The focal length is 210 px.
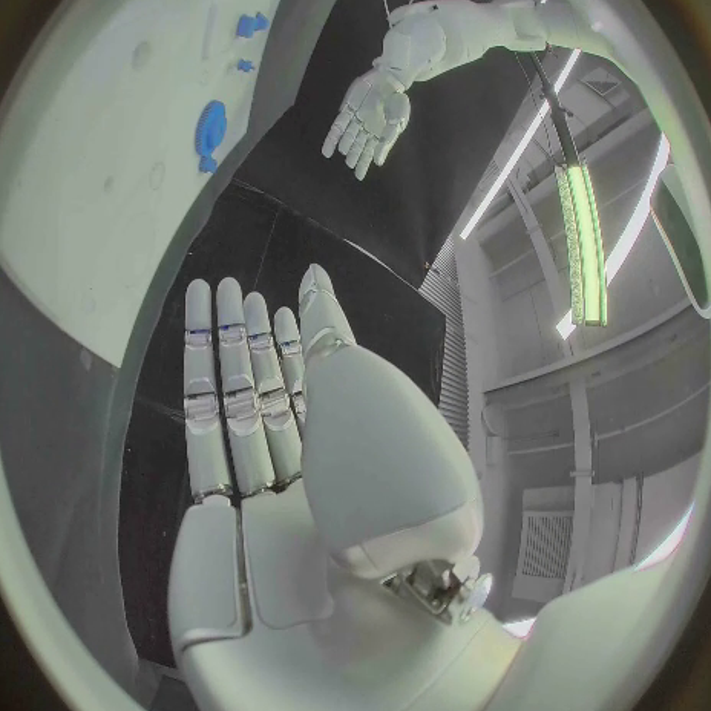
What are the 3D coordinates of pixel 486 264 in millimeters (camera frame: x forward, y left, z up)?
(2368, -1773, 972)

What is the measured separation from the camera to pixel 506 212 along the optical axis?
2097mm

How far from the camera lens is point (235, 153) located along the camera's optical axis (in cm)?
28.3

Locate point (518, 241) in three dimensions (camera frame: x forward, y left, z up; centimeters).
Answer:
(192.3, -200.3, 109.9)

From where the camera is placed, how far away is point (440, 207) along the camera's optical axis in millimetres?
1029

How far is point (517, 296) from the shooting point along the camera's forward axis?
197.1 cm

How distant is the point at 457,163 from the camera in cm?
84.1

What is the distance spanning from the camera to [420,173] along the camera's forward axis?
89.4 cm

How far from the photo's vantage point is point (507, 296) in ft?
6.865

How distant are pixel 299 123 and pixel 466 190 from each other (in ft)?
3.060

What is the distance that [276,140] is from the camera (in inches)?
28.03

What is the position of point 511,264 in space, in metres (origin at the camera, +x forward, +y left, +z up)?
(1.984, -1.871, 0.861)

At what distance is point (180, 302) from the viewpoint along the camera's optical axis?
59.9 centimetres

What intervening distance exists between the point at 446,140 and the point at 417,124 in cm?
16.5

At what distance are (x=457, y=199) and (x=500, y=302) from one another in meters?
1.700
